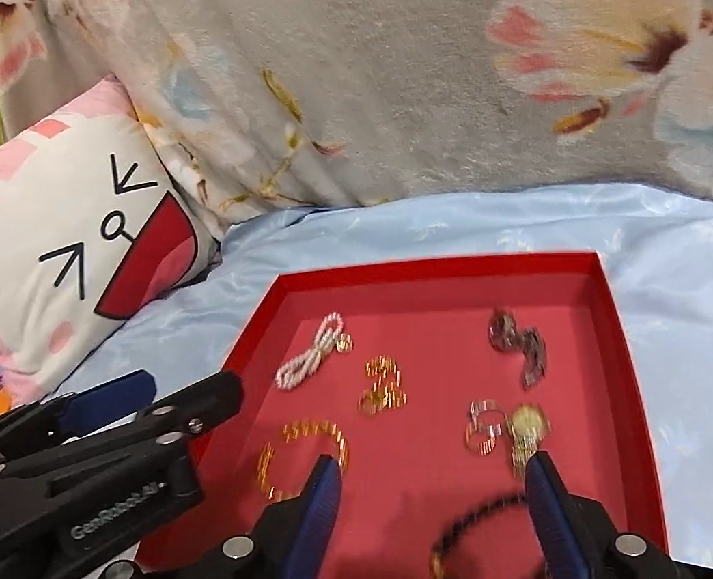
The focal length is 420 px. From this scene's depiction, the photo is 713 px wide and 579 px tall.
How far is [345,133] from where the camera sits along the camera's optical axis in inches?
16.83

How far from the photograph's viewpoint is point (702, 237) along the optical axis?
24.7 centimetres

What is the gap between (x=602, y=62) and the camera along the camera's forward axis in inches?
10.55

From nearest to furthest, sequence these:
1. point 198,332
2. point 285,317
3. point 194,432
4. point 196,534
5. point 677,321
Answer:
point 194,432 → point 196,534 → point 677,321 → point 285,317 → point 198,332

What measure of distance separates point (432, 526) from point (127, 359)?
1.227ft

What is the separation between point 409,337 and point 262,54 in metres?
0.32

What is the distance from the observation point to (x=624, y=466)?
0.550 ft

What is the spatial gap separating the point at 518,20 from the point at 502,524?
35.8cm

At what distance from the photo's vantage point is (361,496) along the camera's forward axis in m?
0.21

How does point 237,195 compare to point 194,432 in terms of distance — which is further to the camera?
point 237,195

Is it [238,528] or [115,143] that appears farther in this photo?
[115,143]

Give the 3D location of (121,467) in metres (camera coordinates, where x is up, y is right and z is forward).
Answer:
(-0.039, -0.060, 0.085)

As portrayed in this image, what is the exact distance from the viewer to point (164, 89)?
0.46 meters

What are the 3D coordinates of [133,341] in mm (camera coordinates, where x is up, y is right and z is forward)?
(-48, -261, 441)

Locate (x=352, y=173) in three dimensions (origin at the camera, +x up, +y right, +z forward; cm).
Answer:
(13.0, -0.8, 46.2)

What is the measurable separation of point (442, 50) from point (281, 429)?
331 mm

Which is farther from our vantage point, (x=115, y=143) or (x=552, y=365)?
(x=115, y=143)

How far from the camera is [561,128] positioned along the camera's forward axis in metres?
0.33

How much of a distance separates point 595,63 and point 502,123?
0.354 ft

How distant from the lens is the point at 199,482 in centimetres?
9.8

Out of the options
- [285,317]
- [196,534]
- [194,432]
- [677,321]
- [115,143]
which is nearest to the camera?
[194,432]

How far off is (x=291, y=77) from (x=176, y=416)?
0.37 m

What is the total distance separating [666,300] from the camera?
0.803 feet
